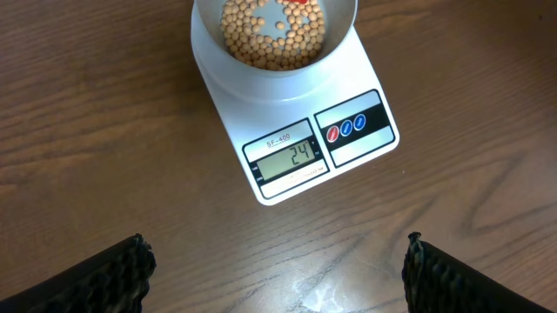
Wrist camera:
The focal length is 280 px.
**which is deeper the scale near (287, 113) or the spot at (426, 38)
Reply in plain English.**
Comparing the spot at (426, 38) and the scale near (287, 113), the more distant object is the spot at (426, 38).

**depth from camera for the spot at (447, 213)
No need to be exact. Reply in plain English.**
From the viewpoint of this photo, the spot at (447, 213) is 29 cm away.

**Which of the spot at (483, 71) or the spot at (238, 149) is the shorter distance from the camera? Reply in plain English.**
Of the two, the spot at (483, 71) and the spot at (238, 149), the one nearest the camera is the spot at (238, 149).

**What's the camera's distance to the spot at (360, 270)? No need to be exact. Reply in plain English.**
The distance between the camera and the spot at (360, 270) comes out to 28 cm.

